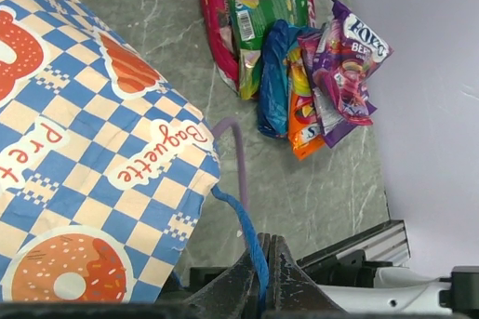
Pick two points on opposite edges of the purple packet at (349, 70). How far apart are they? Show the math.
Physical size ~ 12.5 cm
Edge pixels: (339, 112), (361, 21)
Apparent size = sqrt((361 - 339)**2 + (112 - 21)**2) = 94 px
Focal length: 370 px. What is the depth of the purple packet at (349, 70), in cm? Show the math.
Depth = focal length * physical size / apparent size = 370 * 12.5 / 94 = 49.2 cm
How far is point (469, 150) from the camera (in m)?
0.75
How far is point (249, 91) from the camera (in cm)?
53.4
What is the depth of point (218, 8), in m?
0.50
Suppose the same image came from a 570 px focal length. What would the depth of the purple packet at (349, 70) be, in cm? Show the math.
Depth = focal length * physical size / apparent size = 570 * 12.5 / 94 = 75.8 cm
